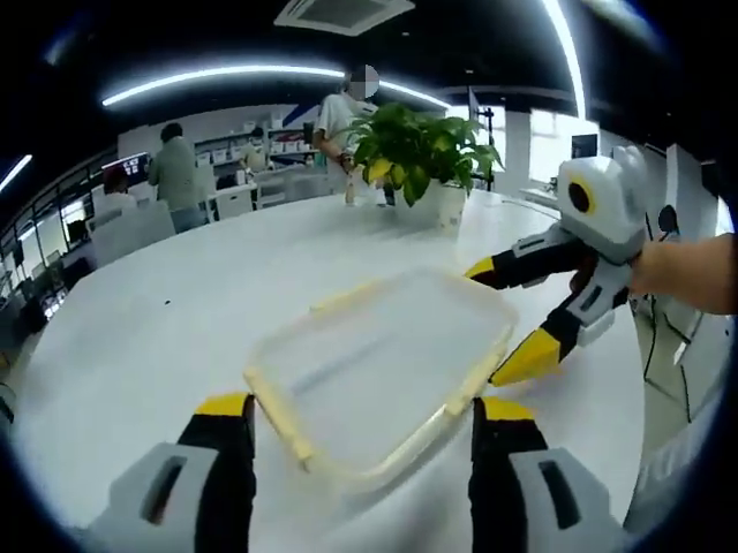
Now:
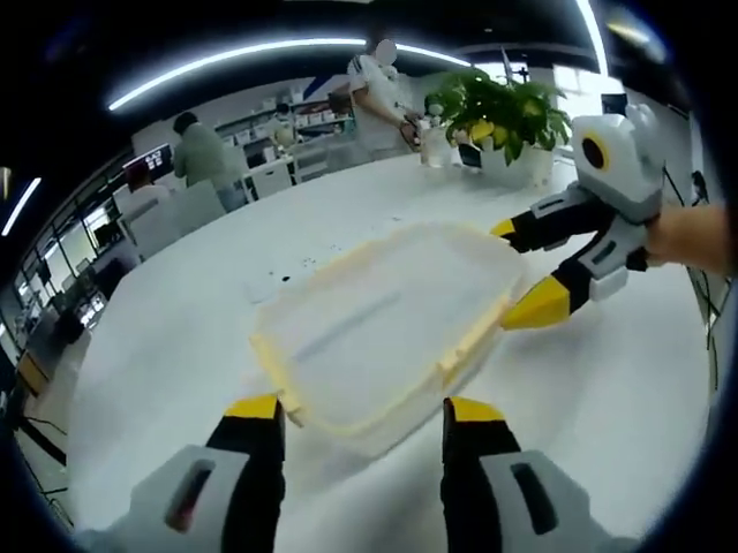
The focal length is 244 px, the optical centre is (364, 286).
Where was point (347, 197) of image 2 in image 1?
[257, 234]
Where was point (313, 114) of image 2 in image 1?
[289, 142]
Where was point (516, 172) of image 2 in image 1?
[422, 212]
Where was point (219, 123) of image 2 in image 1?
[200, 139]
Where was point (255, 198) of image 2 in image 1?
[216, 219]
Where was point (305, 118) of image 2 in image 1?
[280, 145]
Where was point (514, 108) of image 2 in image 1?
[421, 146]
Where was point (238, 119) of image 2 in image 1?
[218, 137]
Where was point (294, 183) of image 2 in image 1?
[255, 209]
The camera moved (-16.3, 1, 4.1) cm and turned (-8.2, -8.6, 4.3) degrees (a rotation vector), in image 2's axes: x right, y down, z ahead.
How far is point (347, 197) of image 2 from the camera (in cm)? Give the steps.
Same point in image 1: (257, 234)
Lens distortion: too large to triangulate
Depth by eye ≈ 55.3 cm
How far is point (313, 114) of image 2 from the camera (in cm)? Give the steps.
Same point in image 1: (289, 142)
Lens distortion: too large to triangulate
Depth by eye ≈ 453.4 cm
